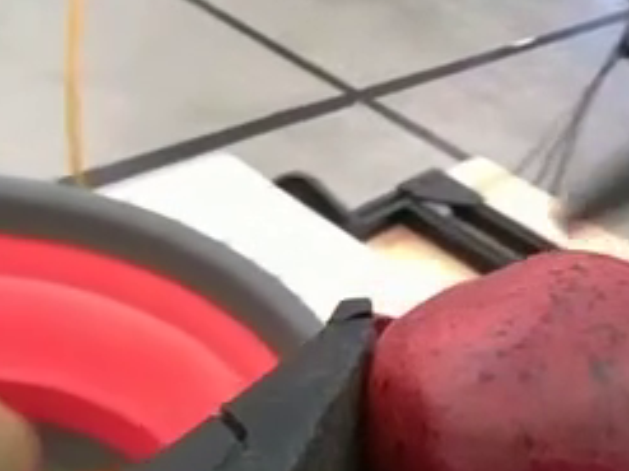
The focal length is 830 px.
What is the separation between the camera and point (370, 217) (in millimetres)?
668

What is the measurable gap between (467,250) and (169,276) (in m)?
0.44

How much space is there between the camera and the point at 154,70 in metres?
2.74

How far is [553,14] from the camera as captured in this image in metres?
4.28

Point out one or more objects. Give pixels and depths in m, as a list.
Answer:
- dark red round fruit [558, 444]: 0.074 m

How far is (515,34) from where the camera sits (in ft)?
12.63

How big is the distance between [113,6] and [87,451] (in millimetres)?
3011

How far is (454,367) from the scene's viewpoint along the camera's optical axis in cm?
8.1

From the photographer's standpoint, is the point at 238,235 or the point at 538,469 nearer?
the point at 538,469

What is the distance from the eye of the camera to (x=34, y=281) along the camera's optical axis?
270 mm

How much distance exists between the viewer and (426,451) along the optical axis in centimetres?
7.8

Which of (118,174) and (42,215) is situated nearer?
(42,215)

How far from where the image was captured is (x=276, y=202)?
1.436ft

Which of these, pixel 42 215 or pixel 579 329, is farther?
pixel 42 215

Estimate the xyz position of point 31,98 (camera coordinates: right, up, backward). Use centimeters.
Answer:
(-75.3, 37.9, -241.6)

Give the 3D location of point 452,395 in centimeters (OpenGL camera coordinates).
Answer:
(1.3, -1.5, -7.9)

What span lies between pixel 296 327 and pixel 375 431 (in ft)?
0.51

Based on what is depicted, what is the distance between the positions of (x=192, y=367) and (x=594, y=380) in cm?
19.5
